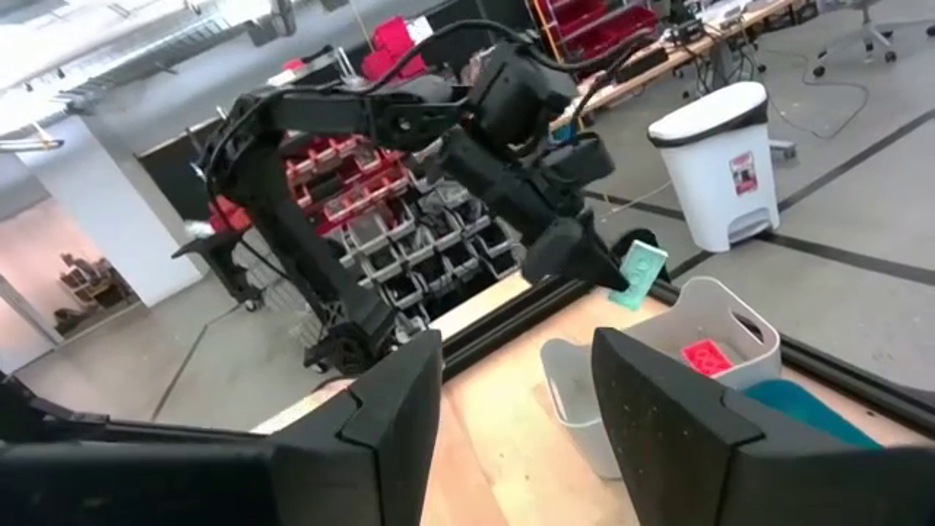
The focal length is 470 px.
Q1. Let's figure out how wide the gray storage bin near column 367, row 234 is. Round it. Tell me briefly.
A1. Looks like 18 cm.

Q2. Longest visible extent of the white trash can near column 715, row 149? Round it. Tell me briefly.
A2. It measures roughly 63 cm.

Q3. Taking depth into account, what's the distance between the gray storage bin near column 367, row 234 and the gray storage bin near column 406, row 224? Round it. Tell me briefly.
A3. 20 cm or so.

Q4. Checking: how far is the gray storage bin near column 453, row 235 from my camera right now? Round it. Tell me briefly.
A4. 232 cm, roughly.

